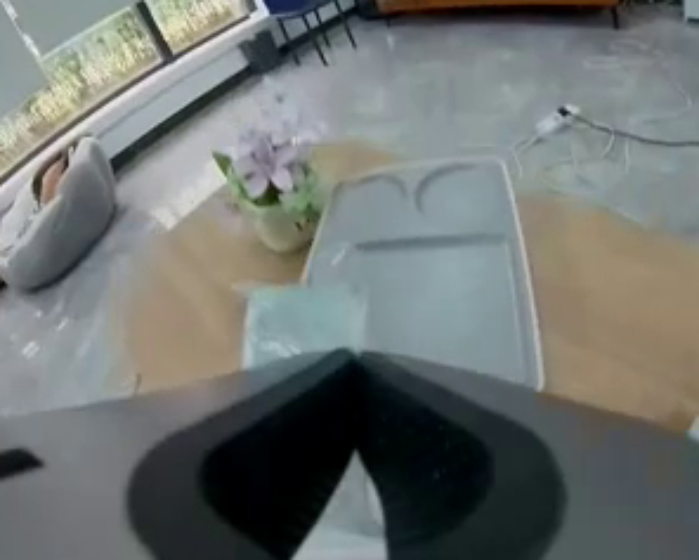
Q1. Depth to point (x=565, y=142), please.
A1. 106.3 centimetres

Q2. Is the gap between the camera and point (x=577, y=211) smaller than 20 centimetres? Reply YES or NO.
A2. NO

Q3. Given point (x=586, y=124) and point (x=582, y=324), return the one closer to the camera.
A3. point (x=582, y=324)

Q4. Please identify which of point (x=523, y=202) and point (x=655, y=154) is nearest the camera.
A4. point (x=523, y=202)

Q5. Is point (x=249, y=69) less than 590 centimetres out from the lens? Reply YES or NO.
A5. YES

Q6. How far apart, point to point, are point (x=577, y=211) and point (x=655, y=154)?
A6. 93.2 centimetres

